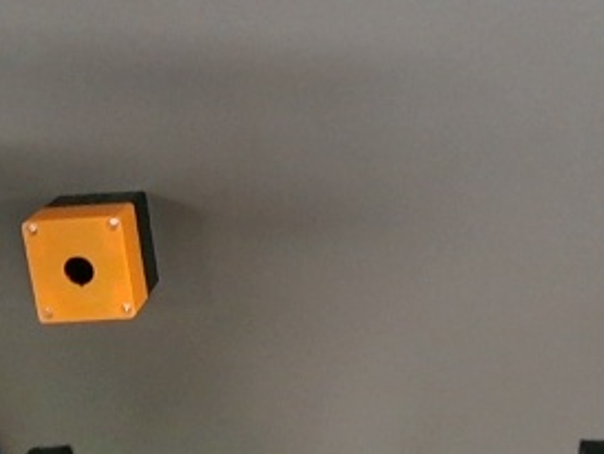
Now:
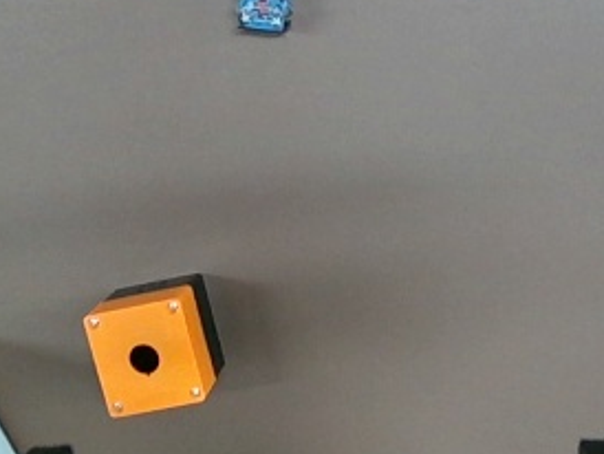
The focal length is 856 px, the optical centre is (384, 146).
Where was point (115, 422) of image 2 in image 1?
[44, 326]
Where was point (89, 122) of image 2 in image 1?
[47, 26]
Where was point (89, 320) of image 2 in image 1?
[27, 226]
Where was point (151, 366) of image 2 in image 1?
[85, 278]
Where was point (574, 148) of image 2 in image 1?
[527, 119]
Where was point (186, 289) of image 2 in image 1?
[127, 207]
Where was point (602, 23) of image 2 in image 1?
[574, 0]
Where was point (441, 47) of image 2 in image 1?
[412, 1]
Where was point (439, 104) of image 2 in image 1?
[402, 58]
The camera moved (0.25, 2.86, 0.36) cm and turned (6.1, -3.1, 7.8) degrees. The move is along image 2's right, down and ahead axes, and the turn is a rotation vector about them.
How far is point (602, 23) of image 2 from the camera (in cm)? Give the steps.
In image 1: (574, 0)
Lens distortion: small
With the camera's turn undone = (574, 0) rotated by (-6.1, 3.1, -7.8) degrees = (605, 63)
Disparity in y = 63 - 23 = 40 px
Pixels from centre = 63 - 146 = -83 px
Depth = (focal length * move down - pixels from centre * move ahead) / disparity = (856 * 2.86 - (-83) * 0.36) / 40 = (2448.16 - (-29.88)) / 40 = 2478.04 / 40 = 62.0 cm
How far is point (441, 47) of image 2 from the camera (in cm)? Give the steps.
In image 1: (412, 1)
Lens distortion: small
With the camera's turn undone = (412, 1) rotated by (-6.1, 3.1, -7.8) degrees = (444, 87)
Disparity in y = 87 - 47 = 40 px
Pixels from centre = 87 - 146 = -59 px
Depth = (focal length * move down - pixels from centre * move ahead) / disparity = (856 * 2.86 - (-59) * 0.36) / 40 = (2448.16 - (-21.24)) / 40 = 2469.4 / 40 = 61.7 cm
